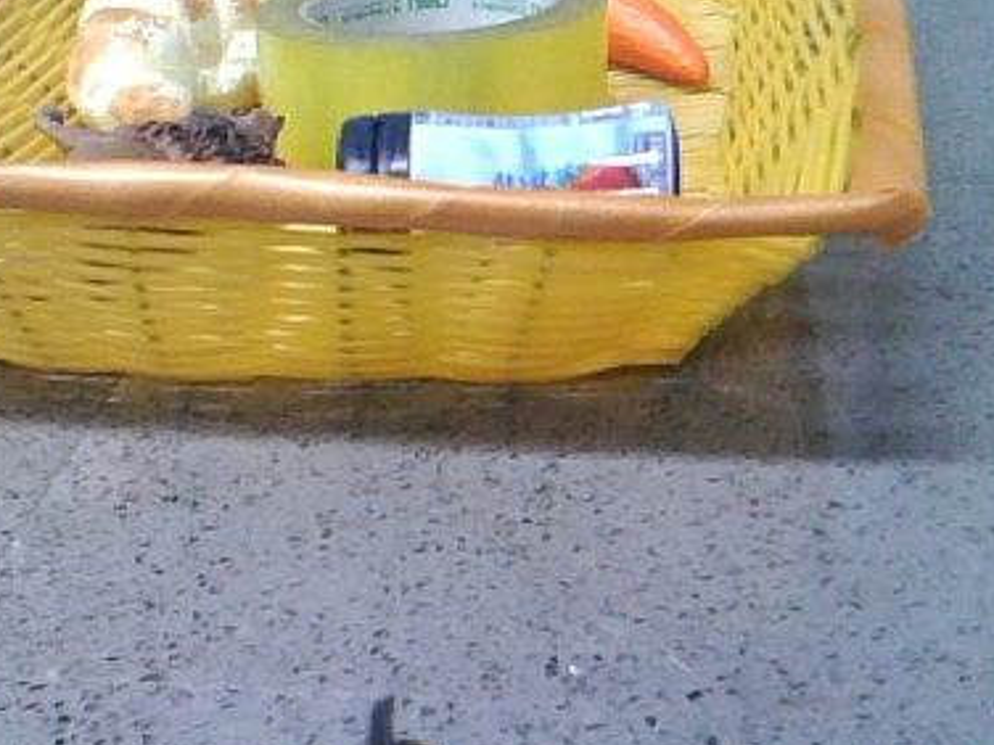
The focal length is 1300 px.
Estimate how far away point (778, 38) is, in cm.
41.5
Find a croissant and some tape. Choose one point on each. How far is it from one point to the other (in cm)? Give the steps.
Croissant: at (165, 46), depth ≈ 44.2 cm
Tape: at (434, 38), depth ≈ 36.9 cm
Difference across the image ≈ 8.9 cm
Depth difference = 44.2 − 36.9 = 7.3 cm
Distance = √(difference across the image² + depth difference²) = √(8.9² + 7.3²) = 11.5 cm
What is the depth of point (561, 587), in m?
0.246
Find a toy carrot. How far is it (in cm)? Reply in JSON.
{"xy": [651, 40], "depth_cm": 47.1}
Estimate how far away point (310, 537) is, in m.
0.265
